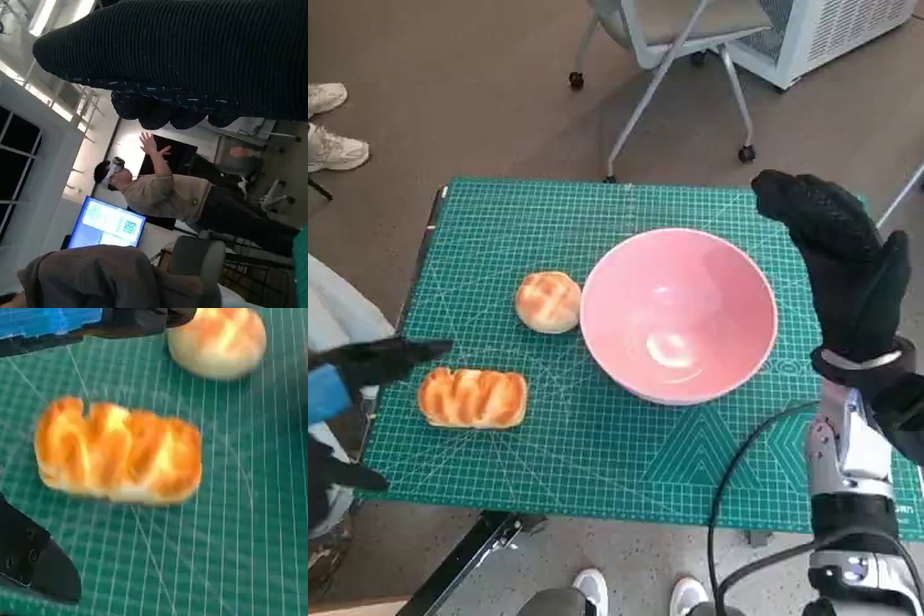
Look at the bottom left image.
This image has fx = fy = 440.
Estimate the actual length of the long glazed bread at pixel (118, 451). I'd put the long glazed bread at pixel (118, 451) at 0.106 meters.
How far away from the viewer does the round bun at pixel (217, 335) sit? It's roughly 0.327 meters from the lens.
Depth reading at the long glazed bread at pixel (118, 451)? About 0.271 meters from the camera.
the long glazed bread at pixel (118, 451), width About 0.061 meters, judging by the image.
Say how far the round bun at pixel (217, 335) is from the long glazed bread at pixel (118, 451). About 0.123 meters apart.
